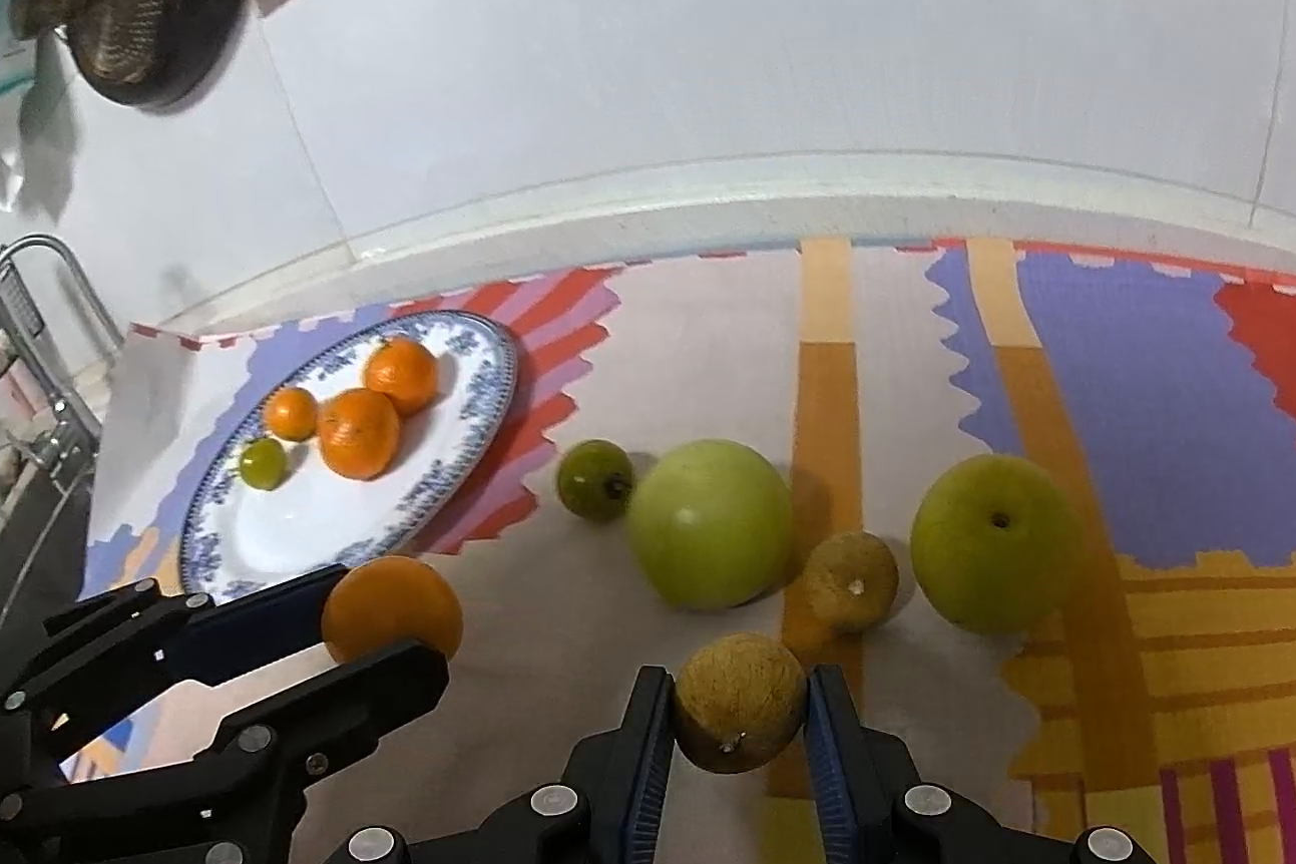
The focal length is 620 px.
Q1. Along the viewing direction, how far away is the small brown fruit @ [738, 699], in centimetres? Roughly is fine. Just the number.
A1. 11

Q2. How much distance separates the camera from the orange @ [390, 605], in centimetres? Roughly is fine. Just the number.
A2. 13

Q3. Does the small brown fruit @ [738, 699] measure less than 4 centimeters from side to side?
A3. yep

